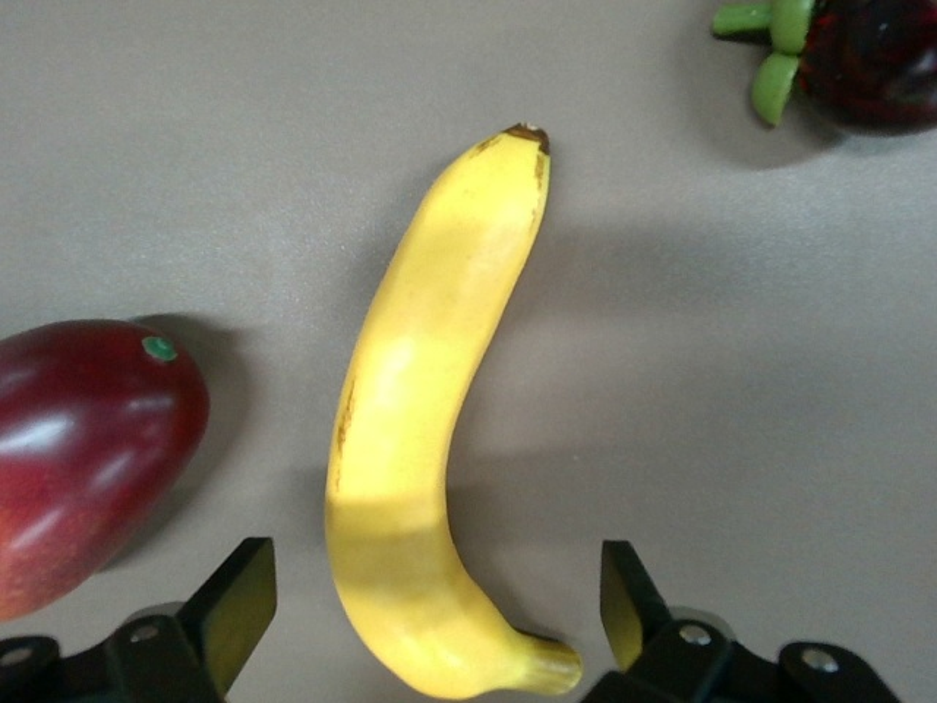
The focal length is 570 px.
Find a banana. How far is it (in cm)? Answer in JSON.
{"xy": [425, 425], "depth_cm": 16.4}
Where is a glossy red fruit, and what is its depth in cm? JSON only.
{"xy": [81, 454], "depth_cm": 14.8}
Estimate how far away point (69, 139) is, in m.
0.19
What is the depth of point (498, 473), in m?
0.20
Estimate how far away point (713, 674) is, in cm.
9.5
